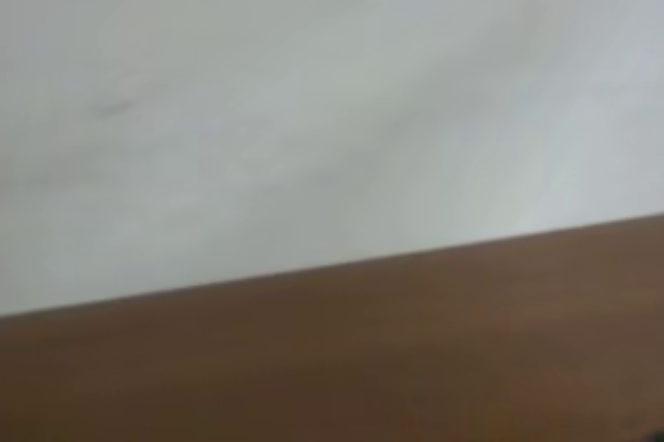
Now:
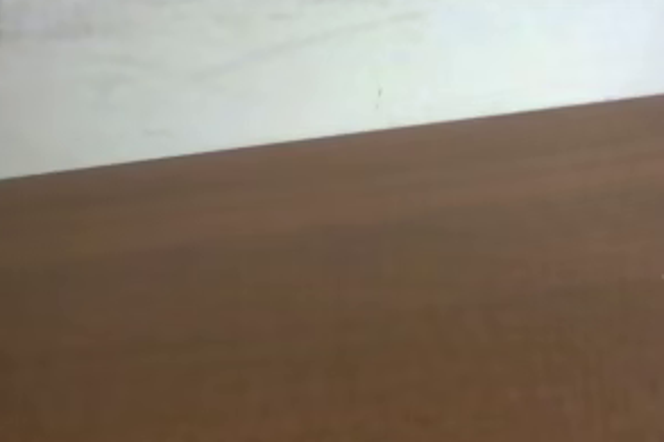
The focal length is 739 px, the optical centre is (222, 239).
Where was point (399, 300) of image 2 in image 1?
[373, 440]
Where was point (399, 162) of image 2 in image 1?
[368, 295]
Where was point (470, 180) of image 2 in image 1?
[434, 314]
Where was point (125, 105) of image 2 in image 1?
[110, 246]
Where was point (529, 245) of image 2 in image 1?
[490, 381]
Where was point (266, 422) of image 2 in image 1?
out of view
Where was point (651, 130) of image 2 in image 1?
[597, 260]
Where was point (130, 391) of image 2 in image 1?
out of view
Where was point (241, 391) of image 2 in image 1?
out of view
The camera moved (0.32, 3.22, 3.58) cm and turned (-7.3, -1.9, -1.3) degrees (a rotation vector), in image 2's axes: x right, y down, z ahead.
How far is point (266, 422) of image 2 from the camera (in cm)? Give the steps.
In image 1: out of view, so can't triangulate
Depth by eye ~ 34.4 cm
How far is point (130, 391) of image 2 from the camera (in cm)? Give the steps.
In image 1: out of view, so can't triangulate
Depth by eye ~ 37.5 cm
